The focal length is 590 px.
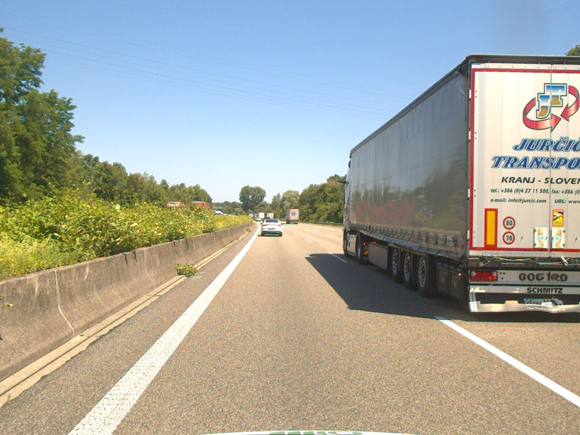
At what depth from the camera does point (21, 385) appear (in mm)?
5257

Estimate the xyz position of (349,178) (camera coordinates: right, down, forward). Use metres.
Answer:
(2.41, -1.49, 23.65)

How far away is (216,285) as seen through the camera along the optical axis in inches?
510

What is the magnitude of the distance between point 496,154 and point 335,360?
3537mm

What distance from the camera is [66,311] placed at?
742 cm

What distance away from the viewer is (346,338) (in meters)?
7.41

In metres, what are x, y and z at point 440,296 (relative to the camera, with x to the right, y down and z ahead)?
(2.75, 1.38, 10.76)

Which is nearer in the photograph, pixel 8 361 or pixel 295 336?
pixel 8 361

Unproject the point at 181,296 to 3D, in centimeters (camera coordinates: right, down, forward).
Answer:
(-205, 143, 1106)

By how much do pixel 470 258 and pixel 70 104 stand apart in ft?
219

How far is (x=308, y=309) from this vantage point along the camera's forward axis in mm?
9883

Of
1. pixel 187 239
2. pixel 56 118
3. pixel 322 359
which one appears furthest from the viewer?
pixel 56 118

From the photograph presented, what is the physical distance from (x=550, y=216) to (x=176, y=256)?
10.9 m

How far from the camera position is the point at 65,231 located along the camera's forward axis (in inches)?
373

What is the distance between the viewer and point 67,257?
26.6 feet

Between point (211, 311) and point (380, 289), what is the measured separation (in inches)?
177

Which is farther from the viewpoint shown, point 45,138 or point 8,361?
point 45,138

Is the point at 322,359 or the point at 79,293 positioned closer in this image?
the point at 322,359

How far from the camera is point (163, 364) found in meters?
6.06

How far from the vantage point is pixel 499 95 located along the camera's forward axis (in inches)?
306

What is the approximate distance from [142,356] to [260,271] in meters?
10.1

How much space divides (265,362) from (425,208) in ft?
19.1

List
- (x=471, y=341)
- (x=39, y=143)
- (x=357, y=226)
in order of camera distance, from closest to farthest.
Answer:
(x=471, y=341)
(x=357, y=226)
(x=39, y=143)
